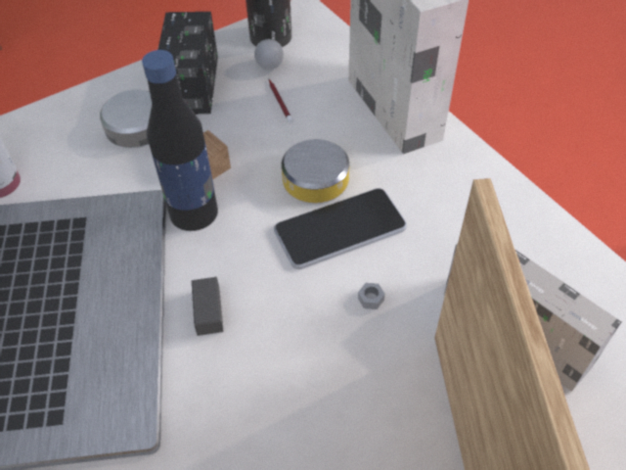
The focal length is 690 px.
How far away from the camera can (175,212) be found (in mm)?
812

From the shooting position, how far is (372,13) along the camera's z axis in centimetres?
84.8

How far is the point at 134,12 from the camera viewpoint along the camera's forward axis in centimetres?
228.8

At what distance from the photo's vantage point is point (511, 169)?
88.6cm

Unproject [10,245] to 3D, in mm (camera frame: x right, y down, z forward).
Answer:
(-355, 12, 809)

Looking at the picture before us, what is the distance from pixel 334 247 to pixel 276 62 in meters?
0.333

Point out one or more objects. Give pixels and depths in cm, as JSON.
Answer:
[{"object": "can", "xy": [315, 170], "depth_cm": 84.3}, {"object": "bottle", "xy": [178, 148], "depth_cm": 72.5}, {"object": "box", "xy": [192, 56], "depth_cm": 91.3}, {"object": "nut", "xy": [371, 290], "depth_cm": 77.0}]

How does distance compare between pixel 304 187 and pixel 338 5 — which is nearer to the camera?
pixel 304 187

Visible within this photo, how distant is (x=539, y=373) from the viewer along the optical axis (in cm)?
43.6

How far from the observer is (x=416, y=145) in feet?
2.962

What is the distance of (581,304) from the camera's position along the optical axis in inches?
25.67

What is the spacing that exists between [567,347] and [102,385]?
0.460 metres

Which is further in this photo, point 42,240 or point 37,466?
point 42,240

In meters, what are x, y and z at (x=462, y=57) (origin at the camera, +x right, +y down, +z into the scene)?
(0.457, -0.544, 2.115)

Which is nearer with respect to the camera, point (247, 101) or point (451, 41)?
point (451, 41)

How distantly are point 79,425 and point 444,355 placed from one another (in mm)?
365

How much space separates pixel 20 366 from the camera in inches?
28.01

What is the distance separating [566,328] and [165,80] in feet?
1.474
